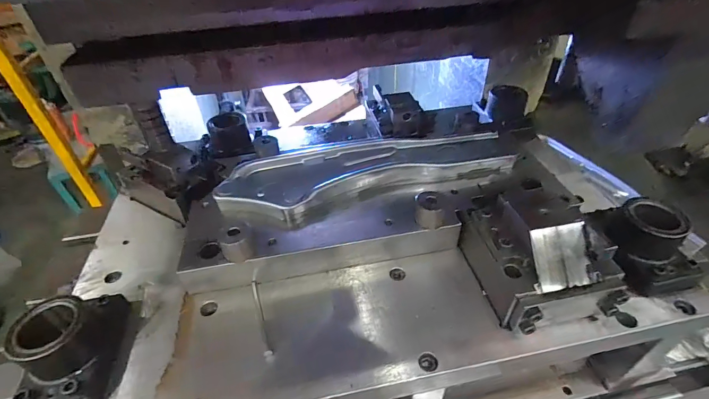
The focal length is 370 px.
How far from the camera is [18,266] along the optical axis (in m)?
1.925

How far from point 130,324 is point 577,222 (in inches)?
20.90

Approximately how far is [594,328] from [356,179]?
1.137ft

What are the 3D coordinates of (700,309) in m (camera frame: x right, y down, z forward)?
(0.405, 0.128, 0.429)

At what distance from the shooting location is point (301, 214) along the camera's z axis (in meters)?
0.515

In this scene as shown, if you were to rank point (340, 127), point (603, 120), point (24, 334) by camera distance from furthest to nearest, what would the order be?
1. point (340, 127)
2. point (24, 334)
3. point (603, 120)

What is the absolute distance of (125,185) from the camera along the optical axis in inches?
24.87

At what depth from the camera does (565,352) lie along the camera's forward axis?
22.52 inches

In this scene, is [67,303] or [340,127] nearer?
[67,303]

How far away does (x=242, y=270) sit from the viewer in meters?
0.482

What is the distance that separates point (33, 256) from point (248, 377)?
7.341ft

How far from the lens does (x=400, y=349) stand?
1.506 feet

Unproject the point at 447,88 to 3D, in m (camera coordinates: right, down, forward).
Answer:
(0.298, -0.354, 1.173)

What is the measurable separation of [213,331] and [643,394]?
2.238 feet

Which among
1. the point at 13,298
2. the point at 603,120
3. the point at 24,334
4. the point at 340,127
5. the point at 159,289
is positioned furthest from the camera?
the point at 13,298

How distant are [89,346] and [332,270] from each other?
0.926ft

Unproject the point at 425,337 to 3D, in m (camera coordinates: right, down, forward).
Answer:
(0.089, 0.173, 0.458)

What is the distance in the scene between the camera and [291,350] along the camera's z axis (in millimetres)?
457

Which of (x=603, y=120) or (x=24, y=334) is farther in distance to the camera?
(x=24, y=334)

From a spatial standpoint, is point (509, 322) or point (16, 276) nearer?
point (509, 322)

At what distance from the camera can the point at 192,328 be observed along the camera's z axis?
0.438 meters

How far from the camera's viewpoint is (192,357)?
0.418m

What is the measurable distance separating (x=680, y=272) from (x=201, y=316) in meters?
0.581
